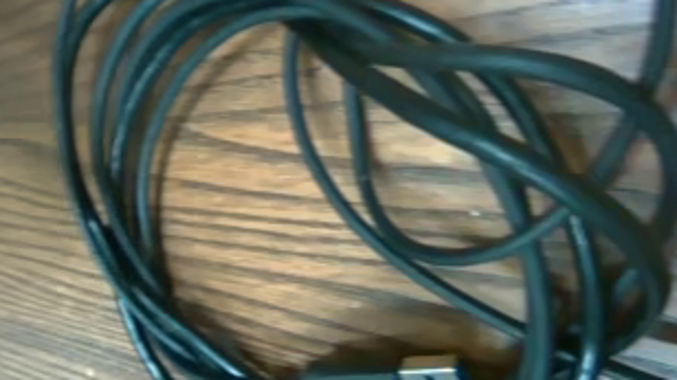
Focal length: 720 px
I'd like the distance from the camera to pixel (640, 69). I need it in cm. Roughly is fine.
Approx. 13 centimeters

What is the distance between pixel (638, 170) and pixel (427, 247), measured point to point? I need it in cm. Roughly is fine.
Approx. 4 centimeters

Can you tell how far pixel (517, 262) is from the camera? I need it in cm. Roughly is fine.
Approx. 15 centimeters

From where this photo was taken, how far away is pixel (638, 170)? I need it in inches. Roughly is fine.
Approx. 5 inches

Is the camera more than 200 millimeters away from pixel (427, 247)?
No

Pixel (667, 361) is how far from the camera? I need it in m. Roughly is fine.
Approx. 0.14 meters

